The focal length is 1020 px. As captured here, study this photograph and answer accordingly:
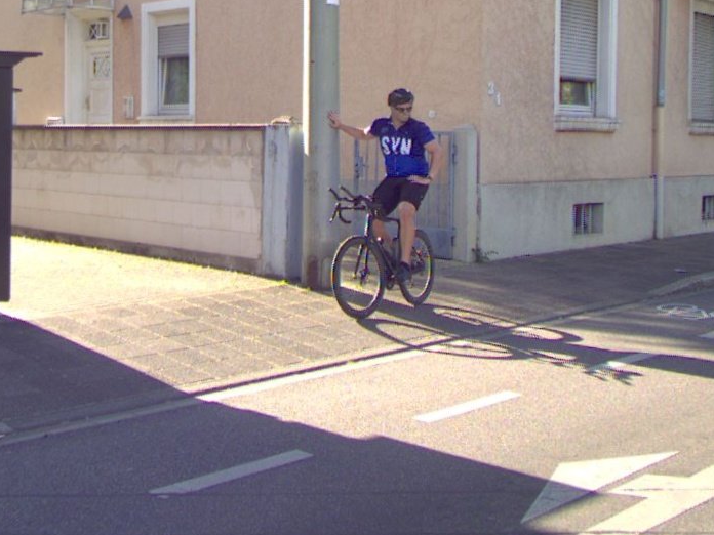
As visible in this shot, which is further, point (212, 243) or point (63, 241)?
point (63, 241)

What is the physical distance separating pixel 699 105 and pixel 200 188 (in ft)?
33.5

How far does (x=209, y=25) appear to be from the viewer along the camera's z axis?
1528 centimetres

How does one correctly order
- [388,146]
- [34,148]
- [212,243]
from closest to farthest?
[388,146] < [212,243] < [34,148]

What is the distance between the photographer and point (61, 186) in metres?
12.3

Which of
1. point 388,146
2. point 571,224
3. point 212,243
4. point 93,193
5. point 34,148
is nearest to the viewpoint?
point 388,146

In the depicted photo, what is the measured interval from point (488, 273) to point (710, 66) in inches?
333

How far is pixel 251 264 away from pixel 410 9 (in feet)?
14.7

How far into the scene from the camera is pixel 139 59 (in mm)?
16364

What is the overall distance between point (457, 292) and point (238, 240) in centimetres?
218

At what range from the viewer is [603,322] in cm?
940

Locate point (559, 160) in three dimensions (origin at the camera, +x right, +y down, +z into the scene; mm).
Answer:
(2557, -1370, 14005)

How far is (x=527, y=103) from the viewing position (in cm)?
1329

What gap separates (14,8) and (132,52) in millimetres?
3778

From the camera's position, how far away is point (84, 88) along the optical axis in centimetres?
1779

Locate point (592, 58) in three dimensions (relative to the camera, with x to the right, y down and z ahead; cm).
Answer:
(321, -284, 1495)

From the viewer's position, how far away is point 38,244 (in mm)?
11727

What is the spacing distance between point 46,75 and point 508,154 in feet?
30.5

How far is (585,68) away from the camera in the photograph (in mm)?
14777

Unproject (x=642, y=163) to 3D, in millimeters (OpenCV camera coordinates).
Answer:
(4032, -1504, 15873)

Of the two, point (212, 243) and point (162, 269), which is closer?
point (162, 269)

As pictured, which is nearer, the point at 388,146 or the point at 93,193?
the point at 388,146

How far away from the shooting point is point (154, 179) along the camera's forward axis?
36.7 ft
